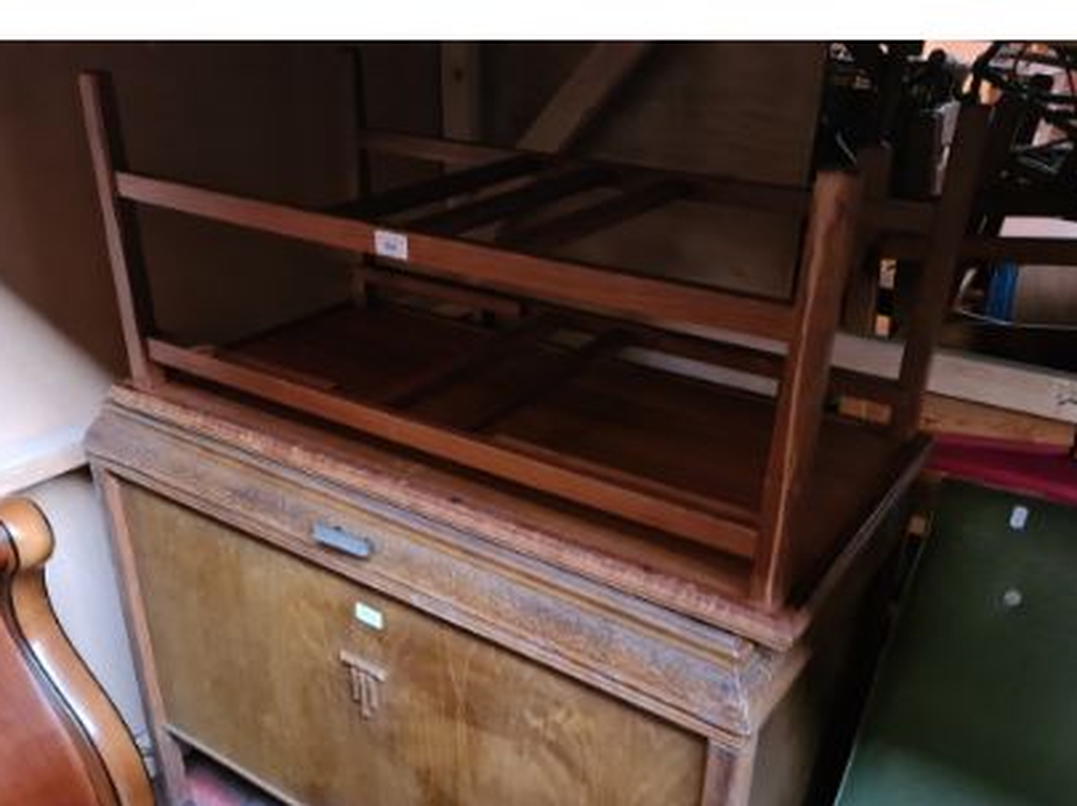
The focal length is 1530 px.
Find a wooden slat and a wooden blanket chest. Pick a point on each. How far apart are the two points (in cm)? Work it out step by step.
Wooden slat: at (479, 264), depth ≈ 155.3 cm
Wooden blanket chest: at (479, 679), depth ≈ 171.9 cm
Gap in the image plane ≈ 43.9 cm
Depth gap = 171.9 - 155.3 = 16.6 cm
Total distance = √(gap in the image plane² + depth gap²) = √(43.9² + 16.6²) = 46.9 cm
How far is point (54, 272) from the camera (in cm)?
198.1
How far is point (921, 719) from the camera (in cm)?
194.0
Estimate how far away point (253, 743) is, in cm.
209.0
